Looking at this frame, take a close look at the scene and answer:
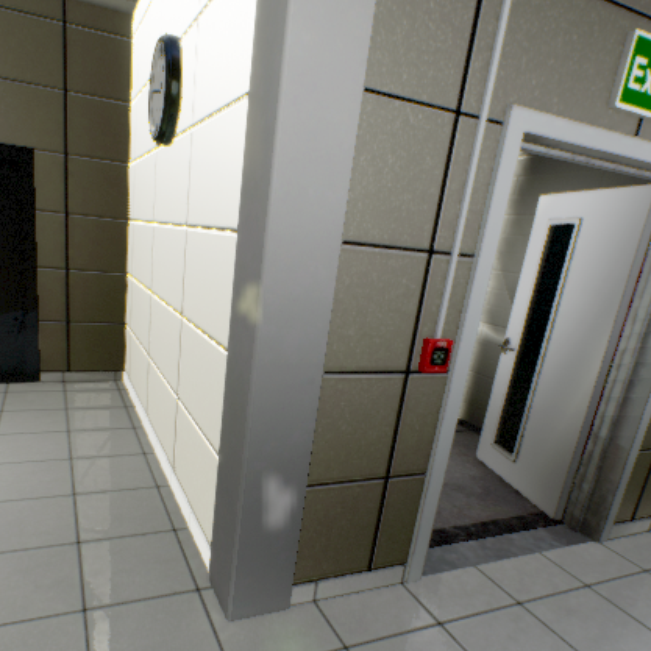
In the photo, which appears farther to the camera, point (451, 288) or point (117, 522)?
point (117, 522)

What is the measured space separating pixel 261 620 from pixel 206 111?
93.1 inches

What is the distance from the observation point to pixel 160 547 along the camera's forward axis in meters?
2.39

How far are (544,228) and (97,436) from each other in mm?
3622

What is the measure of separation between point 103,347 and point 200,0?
129 inches

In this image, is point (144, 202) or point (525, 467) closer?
point (525, 467)

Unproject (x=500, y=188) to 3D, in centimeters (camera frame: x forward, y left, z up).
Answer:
(219, -68, 53)

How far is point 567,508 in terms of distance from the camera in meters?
3.38

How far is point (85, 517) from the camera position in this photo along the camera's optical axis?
253cm

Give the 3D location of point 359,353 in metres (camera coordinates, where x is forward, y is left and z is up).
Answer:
(2.06, -0.13, -0.13)

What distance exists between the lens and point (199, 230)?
2574mm

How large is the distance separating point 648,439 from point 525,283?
4.46 ft

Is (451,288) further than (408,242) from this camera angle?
Yes

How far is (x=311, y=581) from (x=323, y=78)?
2.02m

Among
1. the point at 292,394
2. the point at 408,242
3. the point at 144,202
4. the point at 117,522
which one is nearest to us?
the point at 292,394

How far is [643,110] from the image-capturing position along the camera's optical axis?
248 centimetres

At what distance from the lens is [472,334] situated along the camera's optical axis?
229 centimetres

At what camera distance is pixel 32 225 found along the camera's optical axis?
4.32 metres

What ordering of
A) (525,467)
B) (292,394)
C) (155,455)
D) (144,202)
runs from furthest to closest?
(144,202) → (525,467) → (155,455) → (292,394)

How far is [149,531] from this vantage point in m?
2.51

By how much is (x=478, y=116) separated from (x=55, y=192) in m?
3.80

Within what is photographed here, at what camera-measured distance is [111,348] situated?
4.87 meters

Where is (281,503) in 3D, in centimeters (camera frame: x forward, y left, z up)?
(198, 18, -74)
